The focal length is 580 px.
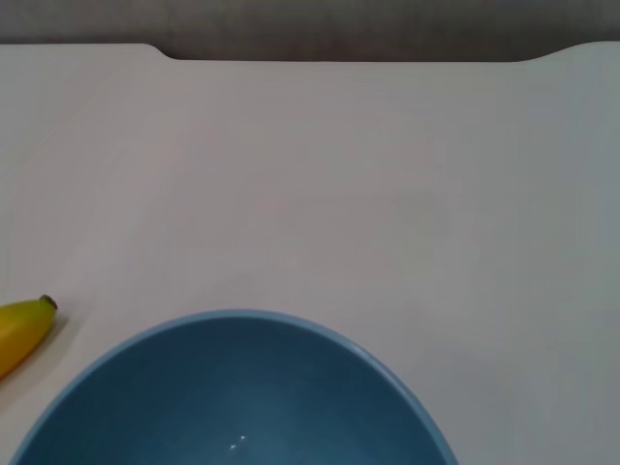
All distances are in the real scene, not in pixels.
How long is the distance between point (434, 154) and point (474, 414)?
0.184 m

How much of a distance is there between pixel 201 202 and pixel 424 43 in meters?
0.239

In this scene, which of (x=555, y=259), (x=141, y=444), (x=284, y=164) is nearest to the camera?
(x=141, y=444)

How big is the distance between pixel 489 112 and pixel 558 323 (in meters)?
0.172

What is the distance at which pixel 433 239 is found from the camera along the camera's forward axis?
36.2 cm

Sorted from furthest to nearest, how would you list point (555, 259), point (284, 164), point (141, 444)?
1. point (284, 164)
2. point (555, 259)
3. point (141, 444)

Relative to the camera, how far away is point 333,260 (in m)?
0.363

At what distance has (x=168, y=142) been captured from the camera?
45.4cm

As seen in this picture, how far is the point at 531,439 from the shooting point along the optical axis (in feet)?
0.926

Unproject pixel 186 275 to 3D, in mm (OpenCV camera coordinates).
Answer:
(-82, 26, 372)

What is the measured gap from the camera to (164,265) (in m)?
0.379

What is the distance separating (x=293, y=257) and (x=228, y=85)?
19.2 cm

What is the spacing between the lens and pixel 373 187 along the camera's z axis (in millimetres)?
396

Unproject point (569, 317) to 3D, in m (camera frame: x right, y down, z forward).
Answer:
(0.136, 0.045, 0.319)

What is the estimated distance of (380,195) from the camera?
391 mm

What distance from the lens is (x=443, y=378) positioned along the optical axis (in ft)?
1.007

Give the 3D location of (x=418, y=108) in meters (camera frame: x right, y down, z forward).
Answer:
(0.076, -0.094, 0.439)

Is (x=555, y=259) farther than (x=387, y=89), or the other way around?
(x=387, y=89)

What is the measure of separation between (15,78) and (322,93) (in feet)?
0.935

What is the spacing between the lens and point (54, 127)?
1.579ft

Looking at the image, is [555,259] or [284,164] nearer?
[555,259]

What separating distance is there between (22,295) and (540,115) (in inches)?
14.42

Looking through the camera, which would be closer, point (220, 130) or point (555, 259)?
point (555, 259)
